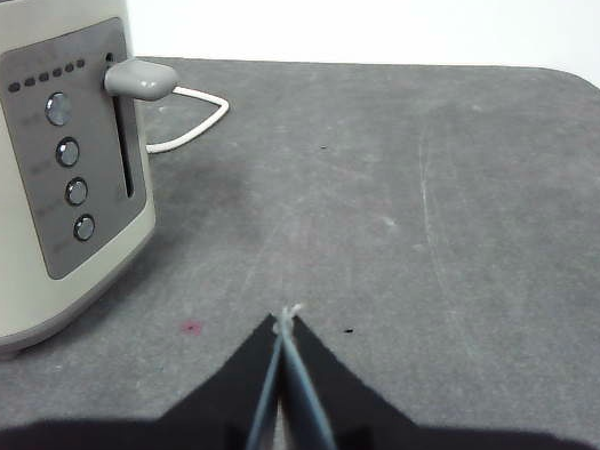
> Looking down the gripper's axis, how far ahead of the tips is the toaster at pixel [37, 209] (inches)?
About 3.9 inches, forward only.
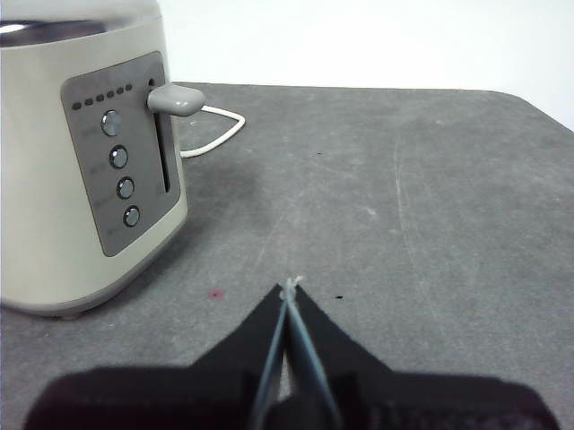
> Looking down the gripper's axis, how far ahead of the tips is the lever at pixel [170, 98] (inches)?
About 5.3 inches, forward only.
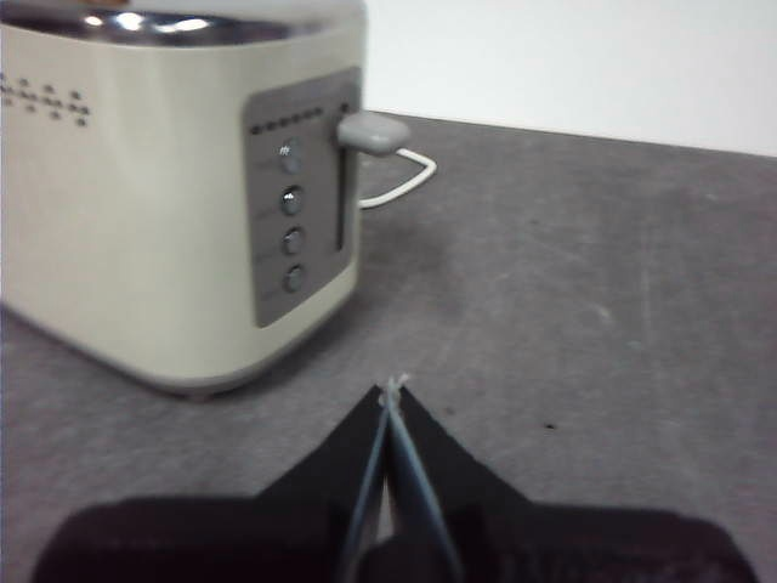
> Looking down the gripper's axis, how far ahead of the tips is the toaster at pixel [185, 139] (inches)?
About 3.4 inches, forward only.
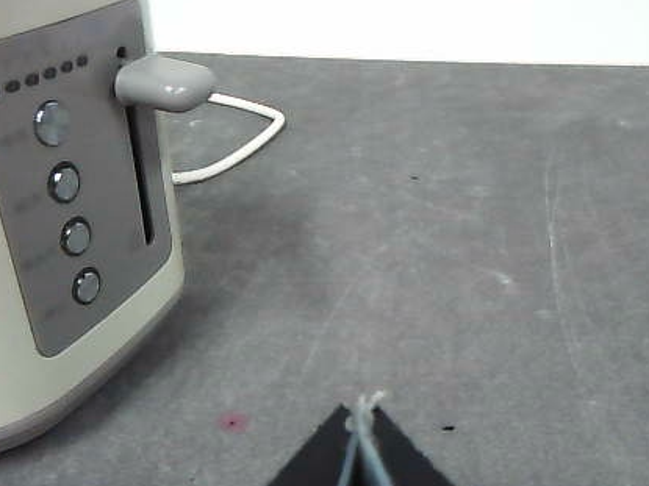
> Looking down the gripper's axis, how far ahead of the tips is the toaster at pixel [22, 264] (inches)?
About 3.9 inches, forward only.
